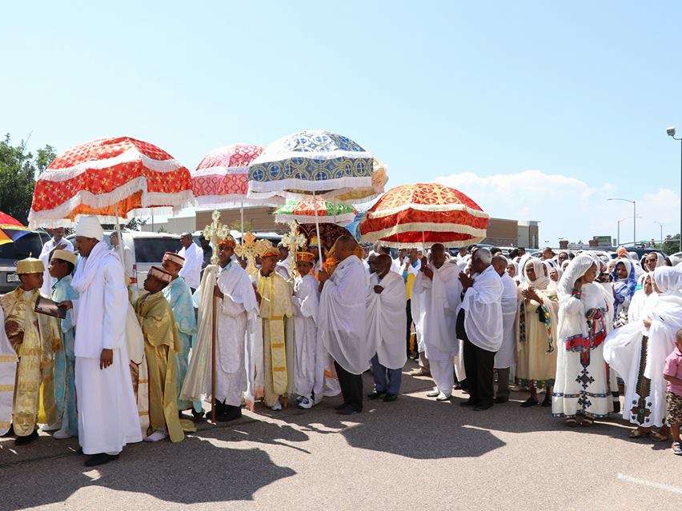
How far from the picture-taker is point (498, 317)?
767cm

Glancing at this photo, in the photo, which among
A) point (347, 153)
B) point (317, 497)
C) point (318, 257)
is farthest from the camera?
point (318, 257)

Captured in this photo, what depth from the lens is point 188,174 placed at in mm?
6844

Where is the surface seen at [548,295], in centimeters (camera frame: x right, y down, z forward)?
(251, 48, 797)

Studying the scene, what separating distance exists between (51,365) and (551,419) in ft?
16.7

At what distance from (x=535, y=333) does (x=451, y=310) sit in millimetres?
1051

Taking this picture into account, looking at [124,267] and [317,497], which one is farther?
[124,267]

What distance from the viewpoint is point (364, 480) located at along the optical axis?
5158mm

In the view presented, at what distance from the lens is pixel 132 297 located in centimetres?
639

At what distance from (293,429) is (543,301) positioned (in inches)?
130

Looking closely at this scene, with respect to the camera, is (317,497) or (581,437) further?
(581,437)

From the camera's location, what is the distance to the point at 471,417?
23.5 feet

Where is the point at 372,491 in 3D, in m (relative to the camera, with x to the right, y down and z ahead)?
(0.23, 1.75, 4.92)

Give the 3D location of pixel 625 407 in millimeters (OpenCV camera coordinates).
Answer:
(2758, 1474, 6384)

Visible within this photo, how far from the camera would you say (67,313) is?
20.9ft

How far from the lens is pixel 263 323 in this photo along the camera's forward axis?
7680 millimetres

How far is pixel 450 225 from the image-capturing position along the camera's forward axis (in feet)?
26.3

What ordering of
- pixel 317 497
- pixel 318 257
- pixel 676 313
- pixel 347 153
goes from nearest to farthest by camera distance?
pixel 317 497 < pixel 676 313 < pixel 347 153 < pixel 318 257

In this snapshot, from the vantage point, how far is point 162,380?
20.9ft

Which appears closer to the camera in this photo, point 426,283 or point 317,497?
point 317,497

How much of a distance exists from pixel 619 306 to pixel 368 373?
381cm

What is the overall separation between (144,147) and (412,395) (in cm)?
443

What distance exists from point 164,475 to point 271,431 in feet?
5.07
